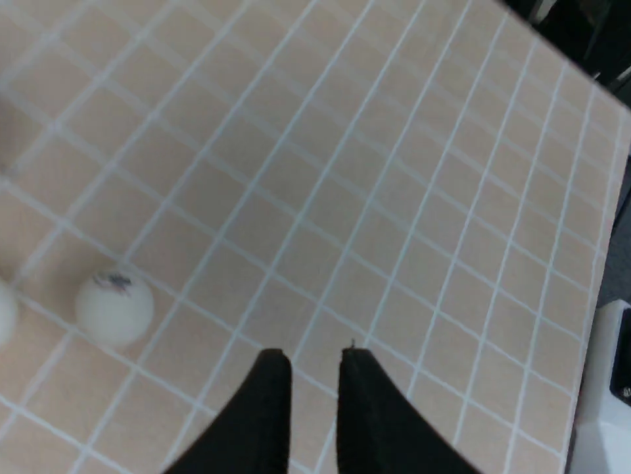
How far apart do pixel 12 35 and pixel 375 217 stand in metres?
0.277

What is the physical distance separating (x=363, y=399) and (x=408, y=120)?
44.1cm

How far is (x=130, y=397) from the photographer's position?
0.329m

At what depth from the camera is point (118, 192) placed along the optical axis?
37.6cm

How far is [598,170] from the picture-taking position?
0.588m

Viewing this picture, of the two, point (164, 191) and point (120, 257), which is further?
point (164, 191)

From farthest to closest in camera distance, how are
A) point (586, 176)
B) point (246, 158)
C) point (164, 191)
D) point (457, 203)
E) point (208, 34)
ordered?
1. point (586, 176)
2. point (457, 203)
3. point (208, 34)
4. point (246, 158)
5. point (164, 191)

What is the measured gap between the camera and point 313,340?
38.5 cm

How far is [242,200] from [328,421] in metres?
0.157

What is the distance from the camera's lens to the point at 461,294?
45.1cm

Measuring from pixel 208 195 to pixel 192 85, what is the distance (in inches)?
3.52

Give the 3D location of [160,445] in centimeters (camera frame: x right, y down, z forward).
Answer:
(-8.5, 11.4, 32.4)

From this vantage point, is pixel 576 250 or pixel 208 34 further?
pixel 576 250

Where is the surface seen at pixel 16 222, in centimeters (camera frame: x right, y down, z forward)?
(-17.3, -0.8, 34.3)

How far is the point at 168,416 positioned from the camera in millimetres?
332

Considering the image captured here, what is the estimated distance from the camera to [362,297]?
1.361 feet

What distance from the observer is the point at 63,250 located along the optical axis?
1.139ft

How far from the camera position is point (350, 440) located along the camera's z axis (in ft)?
0.329

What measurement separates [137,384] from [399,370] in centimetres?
17.1

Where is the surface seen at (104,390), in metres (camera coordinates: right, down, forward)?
(-0.116, 0.084, 0.325)

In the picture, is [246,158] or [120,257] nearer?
[120,257]

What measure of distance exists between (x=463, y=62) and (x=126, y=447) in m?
0.451

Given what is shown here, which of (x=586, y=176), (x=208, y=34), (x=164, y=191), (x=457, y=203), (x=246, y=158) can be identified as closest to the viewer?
(x=164, y=191)
